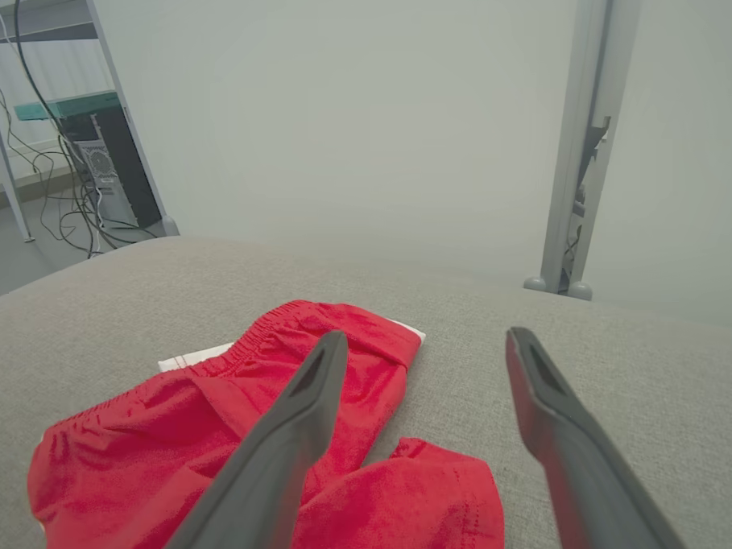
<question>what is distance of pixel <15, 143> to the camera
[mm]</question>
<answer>approx. 2120 mm</answer>
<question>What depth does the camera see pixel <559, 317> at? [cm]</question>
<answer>approx. 33.9 cm</answer>
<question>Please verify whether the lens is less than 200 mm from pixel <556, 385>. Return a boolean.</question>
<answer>true</answer>
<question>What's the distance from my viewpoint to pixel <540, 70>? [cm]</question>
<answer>approx. 53.7 cm</answer>
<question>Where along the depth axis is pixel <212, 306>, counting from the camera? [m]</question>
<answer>approx. 0.405 m</answer>
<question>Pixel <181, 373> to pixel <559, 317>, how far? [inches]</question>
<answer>approx. 11.6 in</answer>
